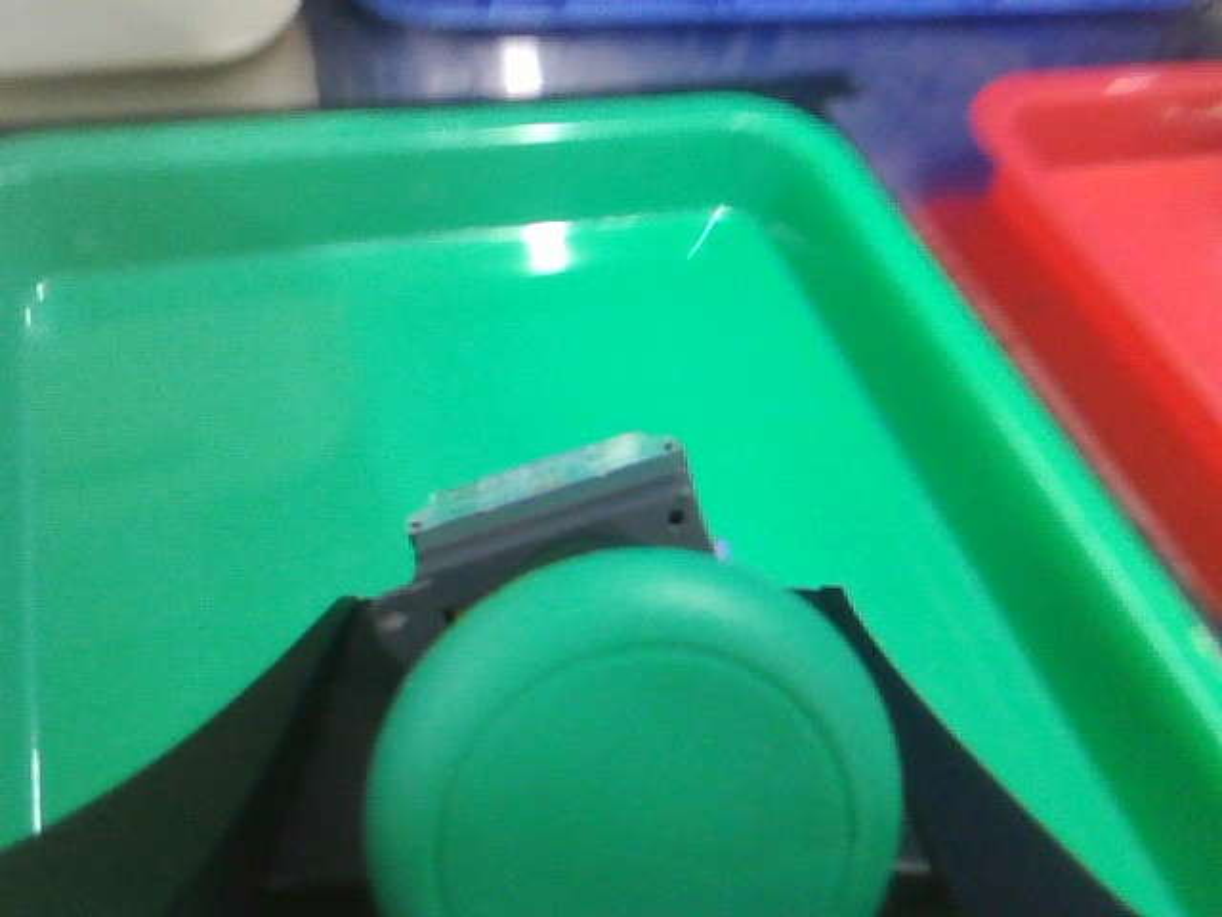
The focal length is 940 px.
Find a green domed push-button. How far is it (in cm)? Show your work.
Pixel: (642, 736)
Edge pixels: (384, 732), (888, 732)
Apparent size = 888 - 384 = 504 px
Real size ~ 3.8 cm
Depth = focal length * real size / apparent size = 940 * 3.8 / 504 = 7.1 cm
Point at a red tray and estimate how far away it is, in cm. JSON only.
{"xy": [1089, 256], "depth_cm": 28.5}
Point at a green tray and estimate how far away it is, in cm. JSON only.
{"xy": [291, 325], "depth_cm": 25.4}
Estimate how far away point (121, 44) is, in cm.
29.3
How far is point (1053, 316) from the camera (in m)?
0.311
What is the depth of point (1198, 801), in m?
0.198
